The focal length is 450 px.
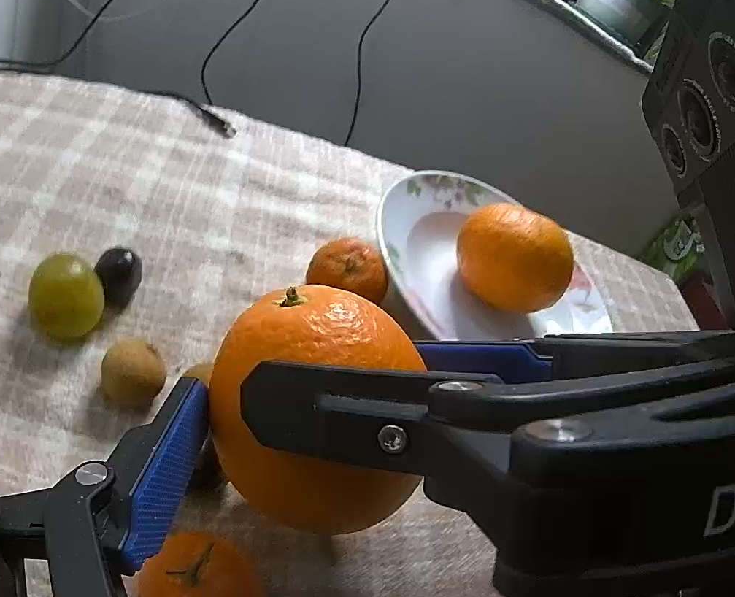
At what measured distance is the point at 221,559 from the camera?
0.110 meters

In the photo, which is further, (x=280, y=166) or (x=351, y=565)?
(x=280, y=166)

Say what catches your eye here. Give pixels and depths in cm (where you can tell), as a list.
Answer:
- large orange (318, 328): 10.6 cm
- white flowered plate (401, 249)
- brown fruit (133, 373): 14.3 cm
- green grape (66, 296): 14.2 cm
- dark grape (120, 274): 16.9 cm
- mandarin (348, 268): 20.6 cm

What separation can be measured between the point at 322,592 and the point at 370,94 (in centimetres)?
57.6

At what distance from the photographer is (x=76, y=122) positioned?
224 mm

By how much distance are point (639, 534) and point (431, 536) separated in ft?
0.494

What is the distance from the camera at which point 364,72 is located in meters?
0.538

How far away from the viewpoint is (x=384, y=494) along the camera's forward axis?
10.6 cm

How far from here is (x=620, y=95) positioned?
59.4 centimetres

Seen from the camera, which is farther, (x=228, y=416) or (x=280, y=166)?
(x=280, y=166)

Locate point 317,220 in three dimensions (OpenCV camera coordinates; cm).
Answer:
(-3.0, -4.6, 26.5)

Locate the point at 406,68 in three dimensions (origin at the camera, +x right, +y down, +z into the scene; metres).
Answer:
(0.056, -0.303, 0.541)

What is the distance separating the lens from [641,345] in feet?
0.365

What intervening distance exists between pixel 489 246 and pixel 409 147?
0.451 metres

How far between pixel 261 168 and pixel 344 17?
329 millimetres

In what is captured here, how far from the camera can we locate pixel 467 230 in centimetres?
25.2

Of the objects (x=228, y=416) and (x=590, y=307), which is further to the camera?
(x=590, y=307)

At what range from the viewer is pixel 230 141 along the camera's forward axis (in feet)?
0.911
